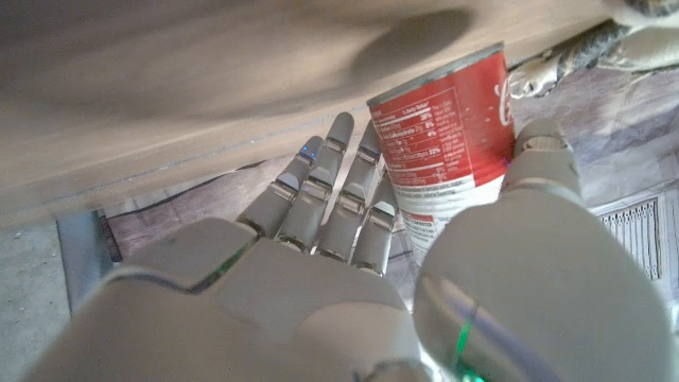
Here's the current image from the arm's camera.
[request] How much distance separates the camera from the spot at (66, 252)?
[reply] Approximately 47 cm
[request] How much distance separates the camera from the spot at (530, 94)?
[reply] Approximately 27 cm
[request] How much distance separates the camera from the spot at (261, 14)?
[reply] Approximately 7 cm
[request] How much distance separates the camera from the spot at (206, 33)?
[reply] Approximately 7 cm
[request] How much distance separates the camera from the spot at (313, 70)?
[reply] Approximately 12 cm
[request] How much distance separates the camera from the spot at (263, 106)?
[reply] Approximately 15 cm
